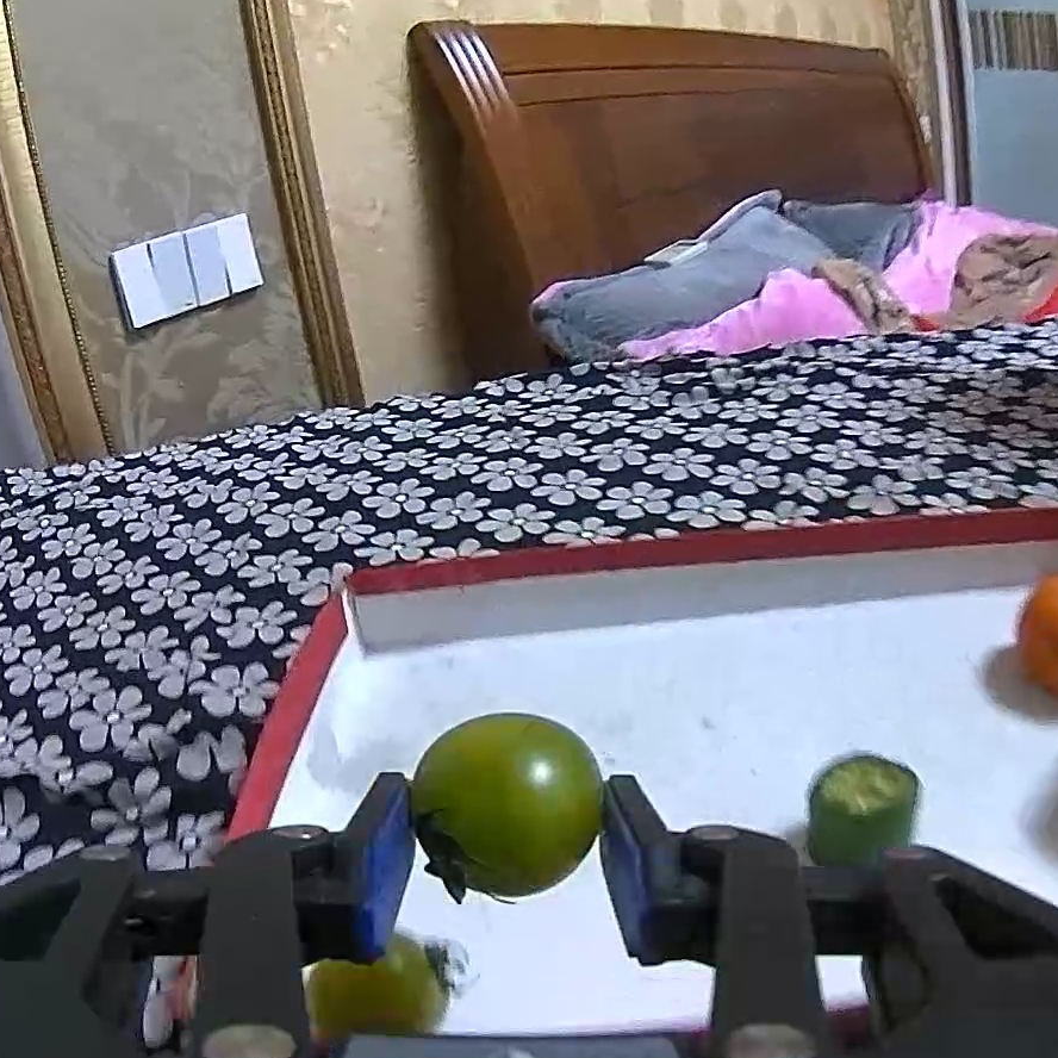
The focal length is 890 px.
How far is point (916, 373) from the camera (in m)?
0.557
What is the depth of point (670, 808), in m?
0.262
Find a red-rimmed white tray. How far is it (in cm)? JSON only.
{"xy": [695, 546], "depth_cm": 32.7}
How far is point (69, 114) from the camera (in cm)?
74.9
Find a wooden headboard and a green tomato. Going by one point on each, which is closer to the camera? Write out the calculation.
Wooden headboard: pixel (659, 165), depth ≈ 135.6 cm
Green tomato: pixel (506, 804), depth ≈ 13.5 cm
Depths: 13.5 < 135.6
Closer: green tomato
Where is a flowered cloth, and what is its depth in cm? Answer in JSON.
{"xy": [63, 653], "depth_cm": 39.6}
